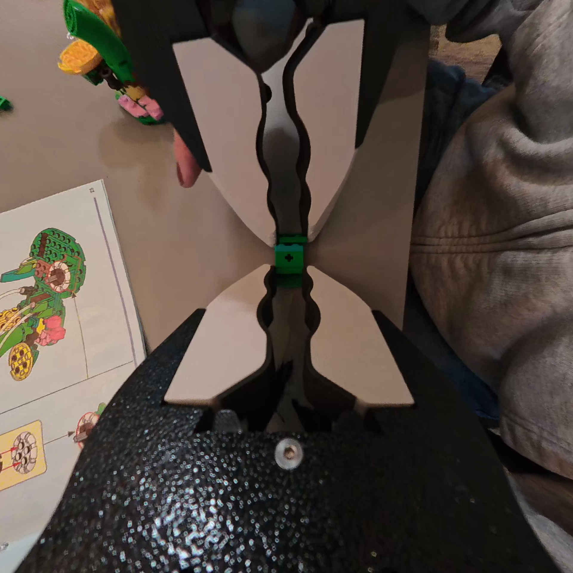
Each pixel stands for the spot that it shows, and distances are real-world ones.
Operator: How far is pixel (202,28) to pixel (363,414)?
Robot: 126 mm
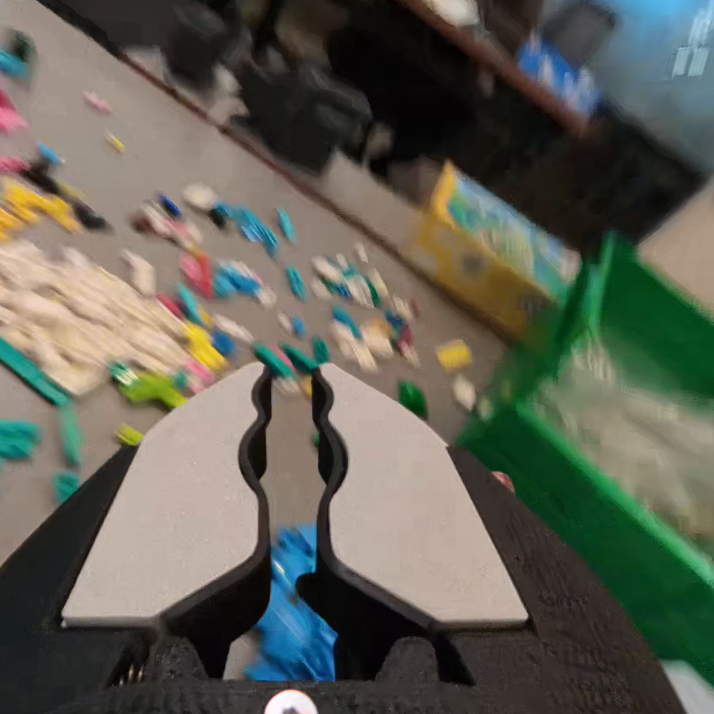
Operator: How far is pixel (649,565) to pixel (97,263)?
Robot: 356 mm
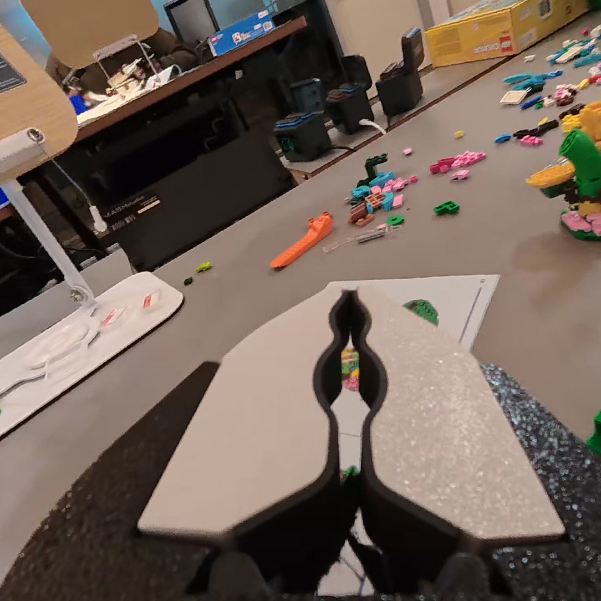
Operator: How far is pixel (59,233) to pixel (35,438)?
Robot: 1790 mm
